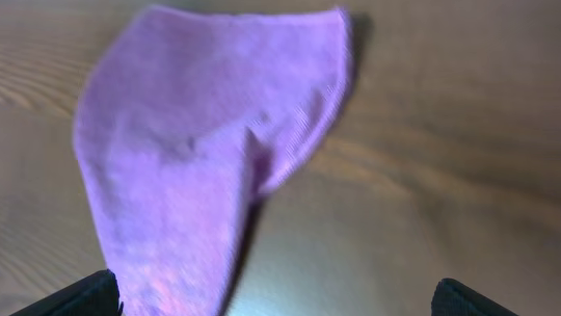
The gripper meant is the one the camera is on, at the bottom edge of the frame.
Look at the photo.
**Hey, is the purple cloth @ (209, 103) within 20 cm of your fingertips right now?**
No

